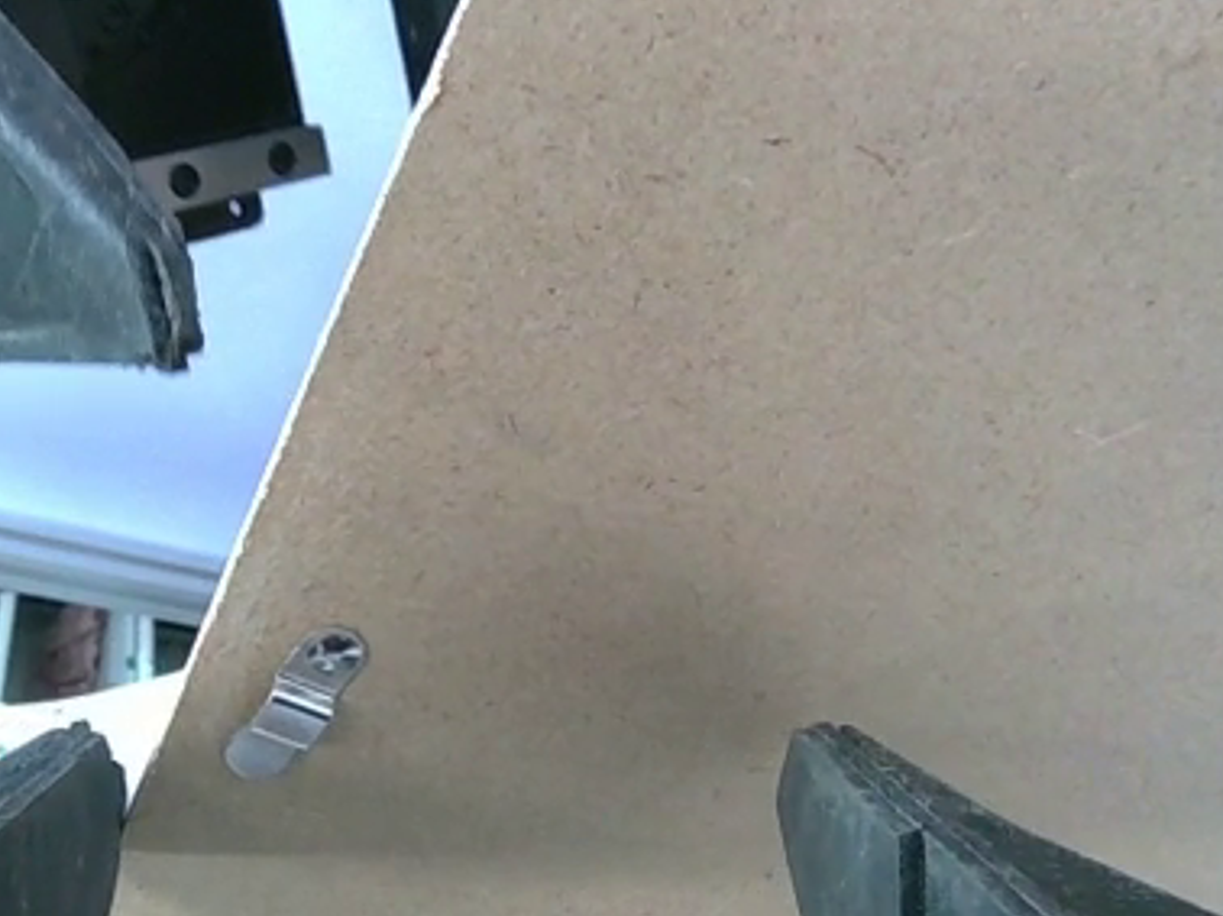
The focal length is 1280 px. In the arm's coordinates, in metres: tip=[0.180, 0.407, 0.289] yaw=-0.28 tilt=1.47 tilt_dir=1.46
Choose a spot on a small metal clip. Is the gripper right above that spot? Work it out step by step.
Small metal clip: at (328, 658)
Going straight down, the gripper lands at: (714, 805)
Offset right in the picture ≈ 0.004 m
Offset up in the picture ≈ 0.006 m
Picture right, in the arm's axes = (cos(yaw), sin(yaw)) = (cos(-0.28), sin(-0.28)) = (0.961, -0.276)
Picture up, in the arm's axes = (-sin(yaw), cos(yaw)) = (0.276, 0.961)
Move = offset right × picture right + offset up × picture up = 0.004 × (0.961, -0.276) + 0.006 × (0.276, 0.961) = (0.005, 0.005) m
Target = tip + move = (0.180, 0.407) + (0.005, 0.005) = (0.185, 0.412) m
Distance to move = √(0.005² + 0.005²) = 0.007 m
Lined up (within 0.02 m)? 0.007 < 0.02, so yes
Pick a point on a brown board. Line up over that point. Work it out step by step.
Brown board: at (939, 302)
Going straight down, the gripper lands at: (714, 805)
Offset right in the picture ≈ 0.062 m
Offset up in the picture ≈ 0.031 m
Picture right, in the arm's axes = (cos(yaw), sin(yaw)) = (cos(-0.28), sin(-0.28)) = (0.961, -0.276)
Picture up, in the arm's axes = (-sin(yaw), cos(yaw)) = (0.276, 0.961)
Move = offset right × picture right + offset up × picture up = 0.062 × (0.961, -0.276) + 0.031 × (0.276, 0.961) = (0.068, 0.013) m
Target = tip + move = (0.180, 0.407) + (0.068, 0.013) = (0.248, 0.420) m
Distance to move = √(0.068² + 0.013²) = 0.069 m
Lined up before moving (within 0.02 m)? 0.069 ≥ 0.02, so no
